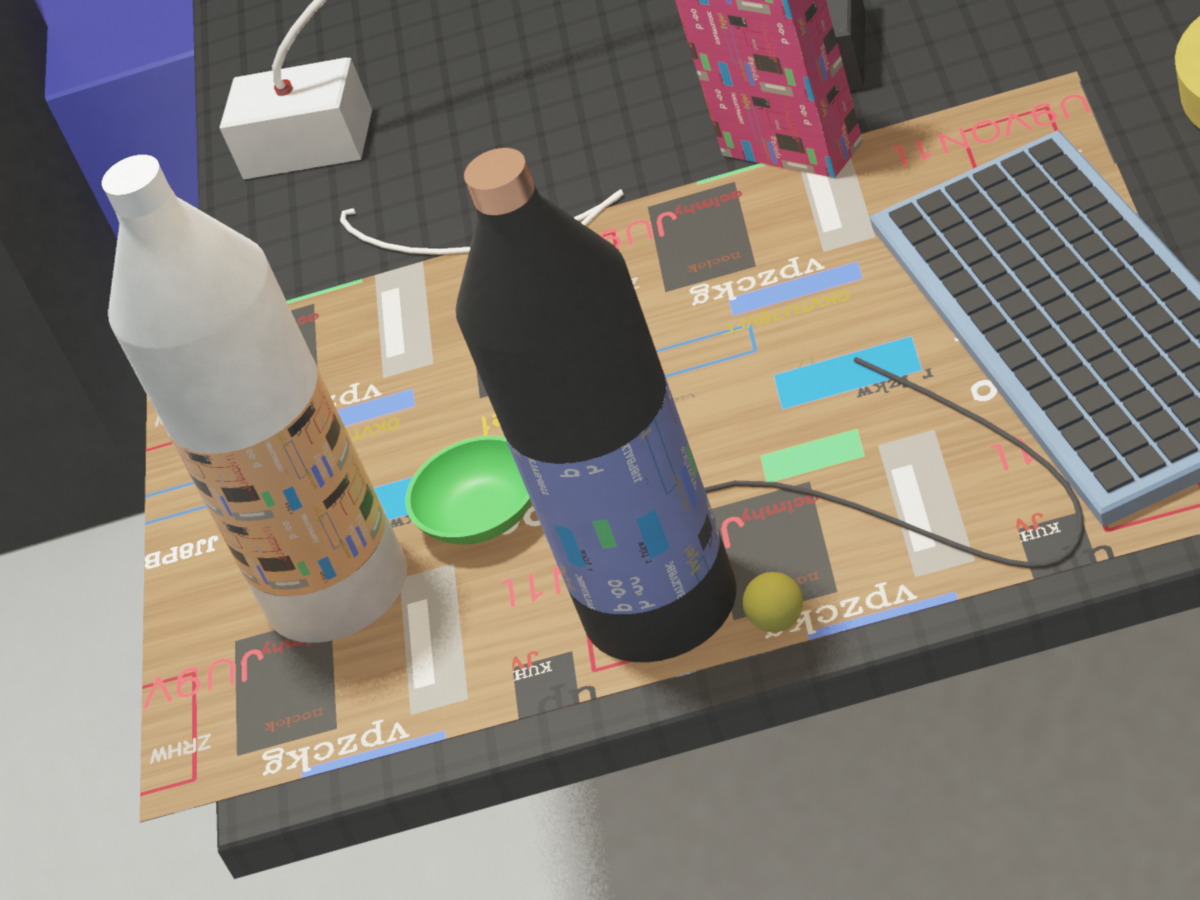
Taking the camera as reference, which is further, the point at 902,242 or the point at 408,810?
the point at 902,242

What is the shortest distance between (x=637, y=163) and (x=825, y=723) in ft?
2.84

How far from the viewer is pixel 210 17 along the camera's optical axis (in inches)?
80.28

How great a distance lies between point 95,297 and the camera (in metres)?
2.99

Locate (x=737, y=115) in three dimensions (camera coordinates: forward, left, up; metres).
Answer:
(1.710, -0.087, 0.212)

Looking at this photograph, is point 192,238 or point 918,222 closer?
point 192,238

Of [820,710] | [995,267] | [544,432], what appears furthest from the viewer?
[995,267]

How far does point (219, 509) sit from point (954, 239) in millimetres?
466

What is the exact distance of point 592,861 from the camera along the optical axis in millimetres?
2450

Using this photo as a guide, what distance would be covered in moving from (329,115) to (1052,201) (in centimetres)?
51.1

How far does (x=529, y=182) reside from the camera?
1.28 meters

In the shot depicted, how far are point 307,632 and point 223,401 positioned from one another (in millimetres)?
181

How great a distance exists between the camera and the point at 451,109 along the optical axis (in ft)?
6.13

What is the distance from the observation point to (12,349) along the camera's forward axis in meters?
2.79

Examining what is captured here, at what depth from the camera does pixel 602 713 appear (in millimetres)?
1437

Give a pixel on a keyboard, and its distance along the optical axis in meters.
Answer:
(1066,316), 1.531 meters

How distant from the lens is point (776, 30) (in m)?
1.63

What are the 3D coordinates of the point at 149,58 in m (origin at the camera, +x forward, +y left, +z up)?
(3.022, 0.505, 0.439)
